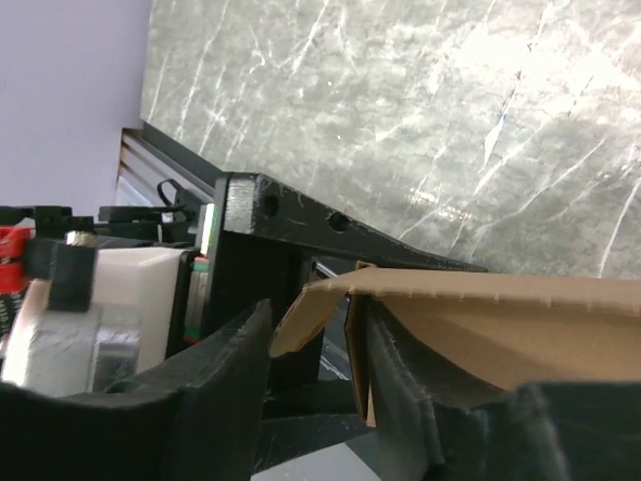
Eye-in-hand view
- the box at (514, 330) lateral side relative to the gripper: right
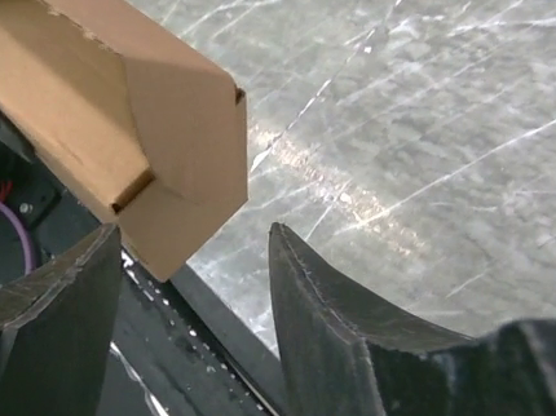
- the brown box at (76, 49) lateral side relative to the gripper: left
